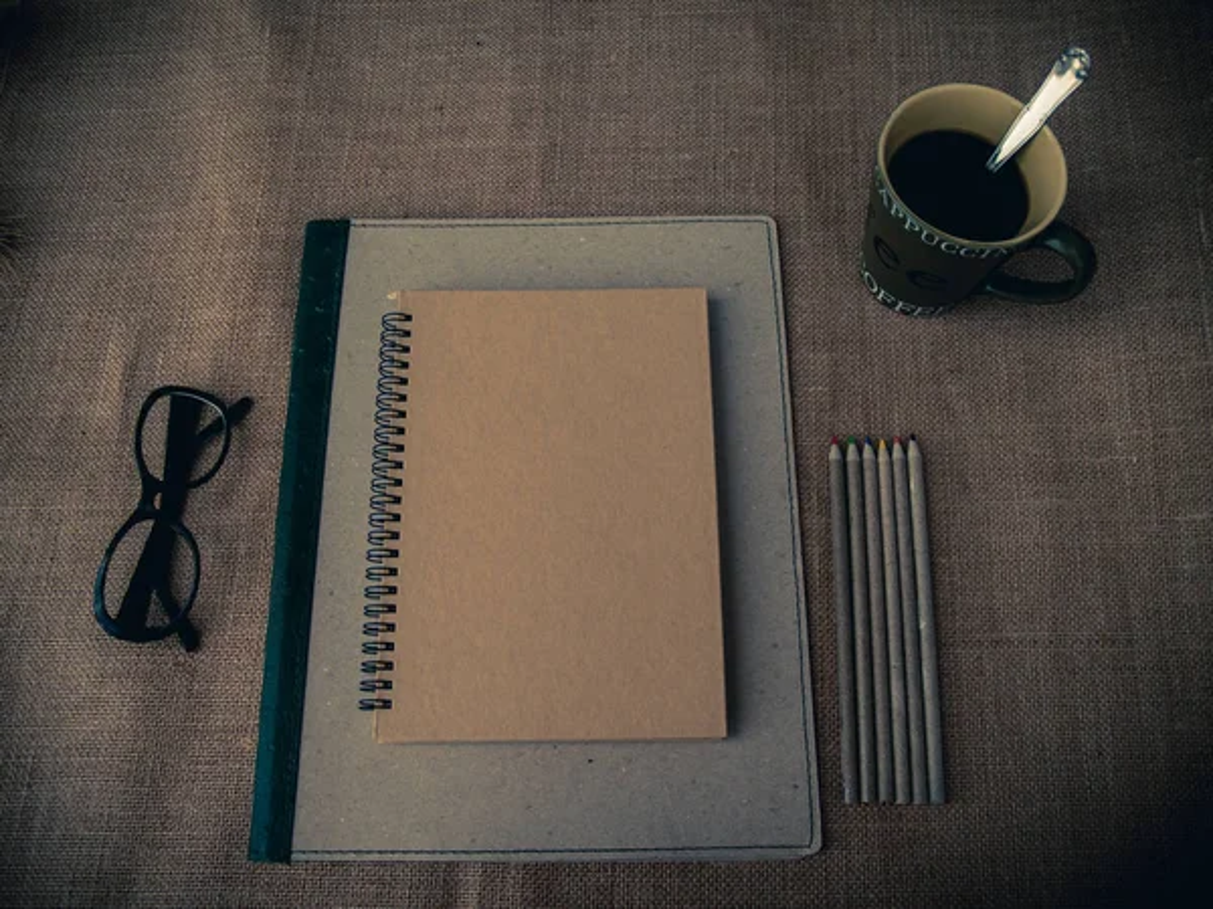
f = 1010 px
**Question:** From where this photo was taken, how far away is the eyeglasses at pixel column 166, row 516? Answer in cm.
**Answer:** 50.7

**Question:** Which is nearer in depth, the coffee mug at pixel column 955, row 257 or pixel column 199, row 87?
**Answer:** coffee mug at pixel column 955, row 257

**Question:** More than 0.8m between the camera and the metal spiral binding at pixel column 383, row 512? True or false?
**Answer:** False.

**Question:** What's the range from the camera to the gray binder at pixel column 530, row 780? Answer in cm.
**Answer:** 47.1

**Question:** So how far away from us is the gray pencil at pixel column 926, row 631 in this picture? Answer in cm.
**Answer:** 47.9

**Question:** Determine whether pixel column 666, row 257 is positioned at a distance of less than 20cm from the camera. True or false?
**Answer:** False.

